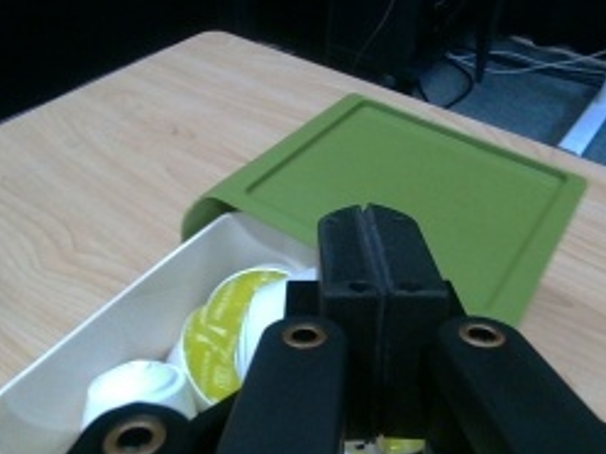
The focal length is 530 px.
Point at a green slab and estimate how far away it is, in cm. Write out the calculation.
Pixel: (492, 201)
Opposite edges: (253, 161), (555, 241)
Size in the image = sqrt((555 - 253)^2 + (241 - 161)^2) = 312 px
True size ≈ 13.9 cm
Distance from the camera = focal length * true size / size in the image = 530 * 13.9 / 312 = 23.6 cm
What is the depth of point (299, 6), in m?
1.59
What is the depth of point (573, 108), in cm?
177.3
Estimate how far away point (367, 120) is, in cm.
29.5
